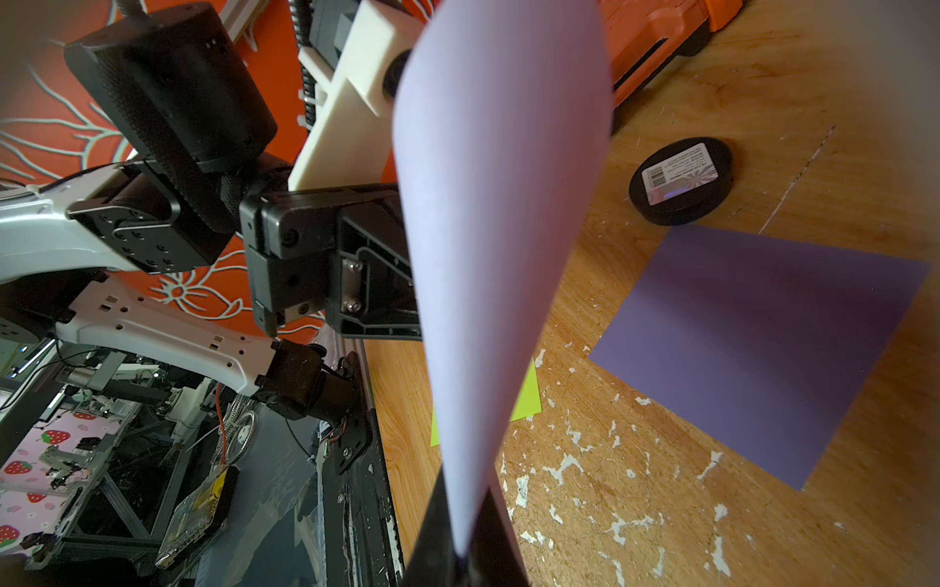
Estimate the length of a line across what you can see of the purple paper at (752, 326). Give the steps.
Physical size ≈ 14.5 cm
Edge pixels: (694, 424), (803, 243)
Apparent size = √((803 − 694)² + (424 − 243)²) = 211 px
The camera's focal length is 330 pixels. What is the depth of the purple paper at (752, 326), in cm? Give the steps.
Distance from the camera = focal length × physical size / apparent size = 330 × 14.5 / 211 = 22.7 cm
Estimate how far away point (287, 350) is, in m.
0.449
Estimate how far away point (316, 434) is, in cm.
56.8
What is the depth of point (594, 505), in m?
0.244
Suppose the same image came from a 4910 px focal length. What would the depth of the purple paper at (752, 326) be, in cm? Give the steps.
Distance from the camera = focal length × physical size / apparent size = 4910 × 14.5 / 211 = 337.4 cm
